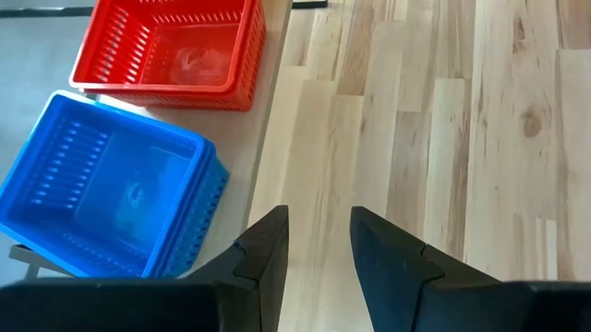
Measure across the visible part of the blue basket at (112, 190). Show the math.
Real size ≈ 15.7 cm
Edges: (17, 156), (205, 232)
Apparent size = √((205 − 17)² + (232 − 156)²) = 203 px
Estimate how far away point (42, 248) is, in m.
0.202
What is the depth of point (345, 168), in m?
0.392
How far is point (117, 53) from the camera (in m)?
0.289
